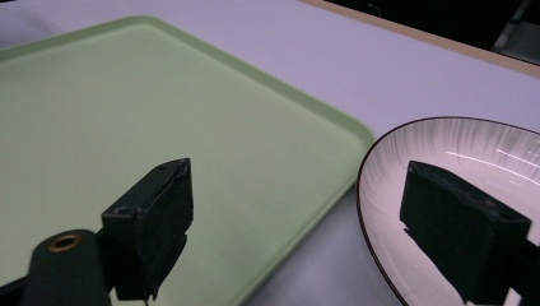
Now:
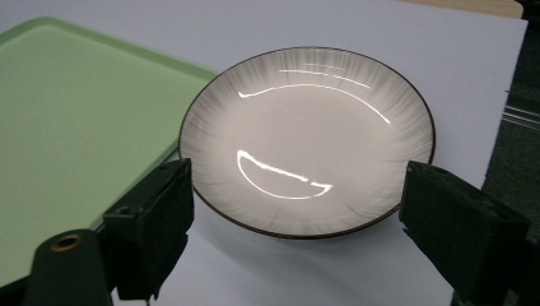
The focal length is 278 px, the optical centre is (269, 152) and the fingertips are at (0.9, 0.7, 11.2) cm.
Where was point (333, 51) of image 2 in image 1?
[528, 132]
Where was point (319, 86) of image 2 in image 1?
[500, 169]
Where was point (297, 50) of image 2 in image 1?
[479, 122]
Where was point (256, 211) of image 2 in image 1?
out of view
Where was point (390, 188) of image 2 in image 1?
out of view
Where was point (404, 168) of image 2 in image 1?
out of view
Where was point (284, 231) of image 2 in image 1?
out of view
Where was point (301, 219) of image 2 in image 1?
out of view
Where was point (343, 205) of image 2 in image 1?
out of view
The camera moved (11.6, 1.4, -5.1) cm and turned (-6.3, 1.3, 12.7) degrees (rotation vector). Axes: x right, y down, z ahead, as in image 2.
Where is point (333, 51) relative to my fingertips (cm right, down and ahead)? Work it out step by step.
In image 1: (528, 132)
Lens distortion: small
Corrected for the turn = (528, 132) rotated by (6.3, -1.3, -12.7) degrees = (509, 45)
Disparity in x = 509 - 333 = 176 px
Pixels from centre = 509 - 269 = 240 px
Depth = (focal length × move right - pixels from centre × move ahead) / disparity = (278 × 11.6 - 240 × (-5.1)) / 176 = (3224.8 - (-1224)) / 176 = 4448.8 / 176 = 25.3 cm
Right of the camera = (x - centre x) × depth / focal length = (333 - 269) × 25.3 / 278 = 5.8 cm
Down from the camera = (y - centre y) × depth / focal length = (51 - 152) × 25.3 / 278 = -9.2 cm
Offset = (right, down, depth) - fingertips = (5.8, -9.2, 25.3) - (0.9, 0.7, 11.2) = (4.9, -9.9, 14.1) cm
Between the fingers? no
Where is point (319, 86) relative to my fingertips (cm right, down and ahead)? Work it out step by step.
In image 1: (500, 169)
Lens distortion: small
Corrected for the turn = (500, 169) rotated by (6.3, -1.3, -12.7) degrees = (486, 89)
Disparity in x = 486 - 319 = 167 px
Pixels from centre = 486 - 269 = 217 px
Depth = (focal length × move right - pixels from centre × move ahead) / disparity = (278 × 11.6 - 217 × (-5.1)) / 167 = (3224.8 - (-1106.7)) / 167 = 4331.5 / 167 = 25.9 cm
Right of the camera = (x - centre x) × depth / focal length = (319 - 269) × 25.9 / 278 = 4.7 cm
Down from the camera = (y - centre y) × depth / focal length = (86 - 152) × 25.9 / 278 = -6.1 cm
Offset = (right, down, depth) - fingertips = (4.7, -6.1, 25.9) - (0.9, 0.7, 11.2) = (3.8, -6.8, 14.7) cm
Between the fingers? no
